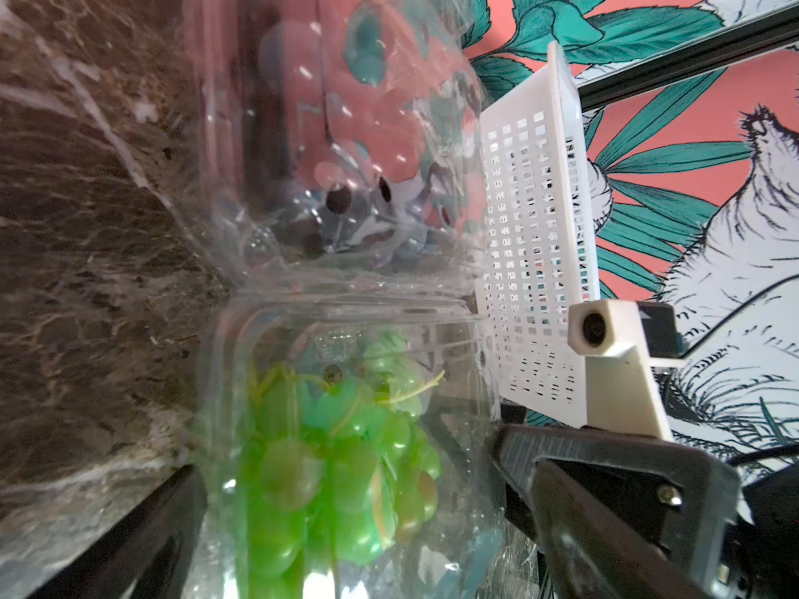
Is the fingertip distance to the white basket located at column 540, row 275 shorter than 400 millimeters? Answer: Yes
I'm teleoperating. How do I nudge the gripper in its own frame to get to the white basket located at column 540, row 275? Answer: Right 162 millimeters, then down 40 millimeters, then forward 218 millimeters
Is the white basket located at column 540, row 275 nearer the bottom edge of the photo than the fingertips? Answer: No
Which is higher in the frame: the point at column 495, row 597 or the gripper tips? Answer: The gripper tips
